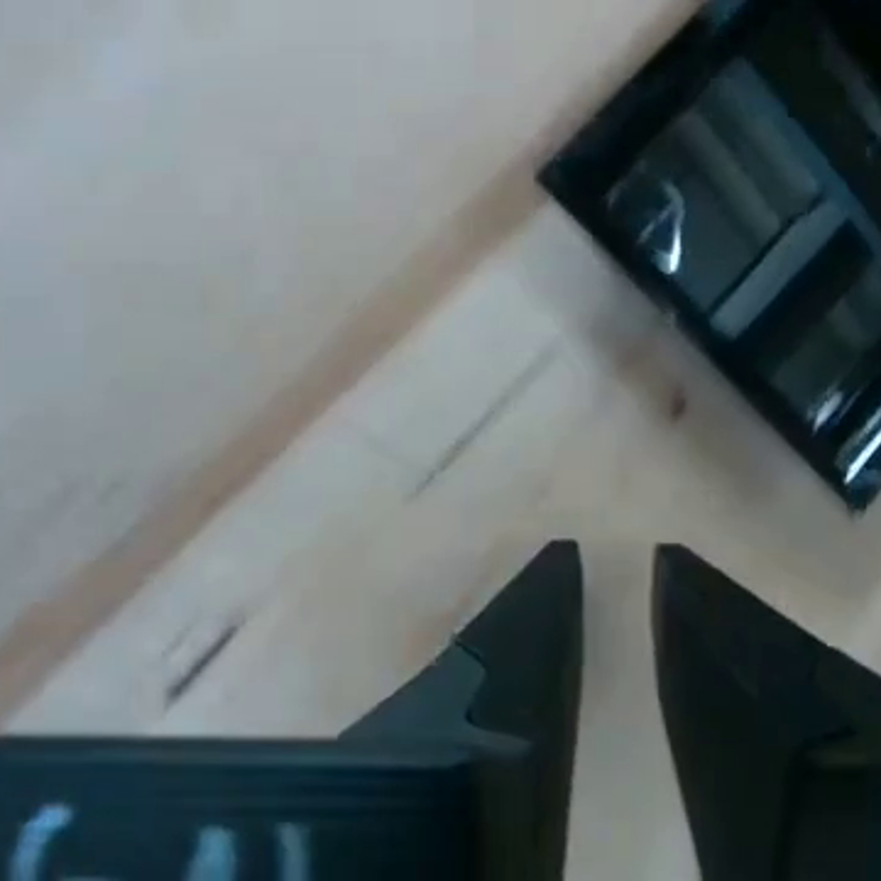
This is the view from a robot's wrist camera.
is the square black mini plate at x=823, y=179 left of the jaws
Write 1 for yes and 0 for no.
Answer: 0
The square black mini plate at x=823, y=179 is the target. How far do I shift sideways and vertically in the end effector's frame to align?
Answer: 26 millimeters to the right / 53 millimeters up
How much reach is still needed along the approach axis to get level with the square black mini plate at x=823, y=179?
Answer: 18 millimeters
